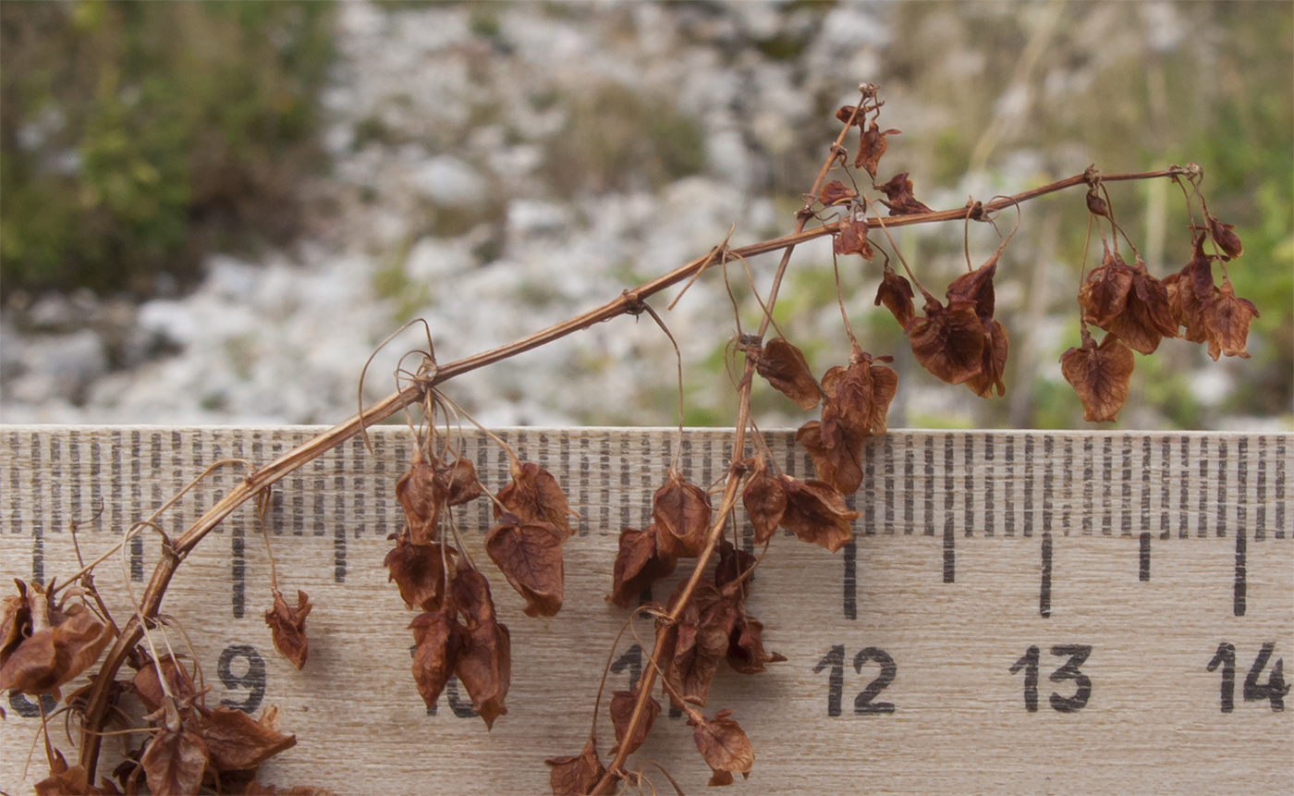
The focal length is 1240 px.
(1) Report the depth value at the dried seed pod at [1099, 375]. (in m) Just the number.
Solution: 0.062
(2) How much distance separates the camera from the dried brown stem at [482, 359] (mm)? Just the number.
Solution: 60
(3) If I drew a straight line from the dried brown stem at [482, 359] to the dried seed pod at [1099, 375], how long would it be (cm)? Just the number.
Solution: 3.1
